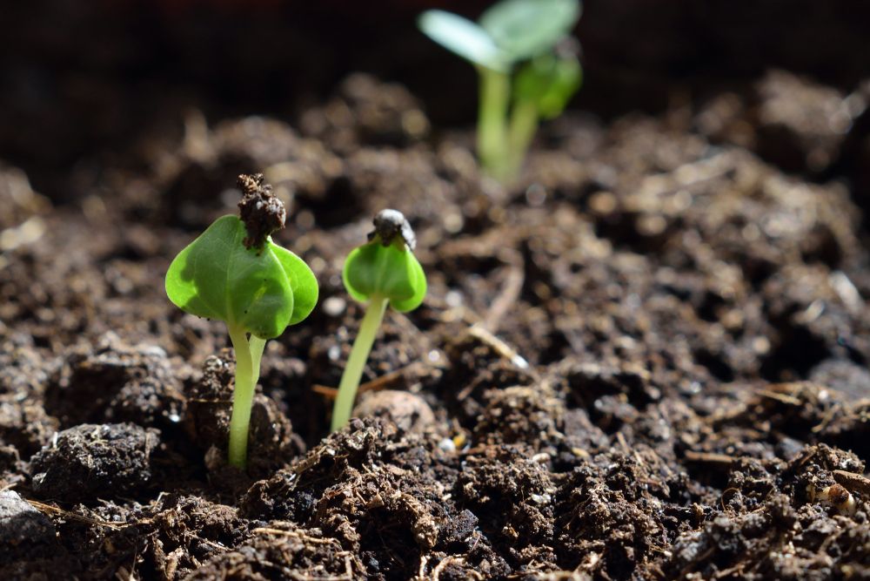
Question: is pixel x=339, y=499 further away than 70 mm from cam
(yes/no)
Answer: yes

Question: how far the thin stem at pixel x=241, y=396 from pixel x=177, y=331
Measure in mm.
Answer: ~34 mm

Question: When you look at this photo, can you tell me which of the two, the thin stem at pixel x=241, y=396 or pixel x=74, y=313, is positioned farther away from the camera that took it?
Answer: I think pixel x=74, y=313.

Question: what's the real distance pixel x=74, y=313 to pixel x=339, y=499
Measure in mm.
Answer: Somewhere around 61 mm.

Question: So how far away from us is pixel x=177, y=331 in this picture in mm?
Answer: Around 169 mm.

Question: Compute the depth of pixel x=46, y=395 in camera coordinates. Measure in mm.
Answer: 155 mm or so.

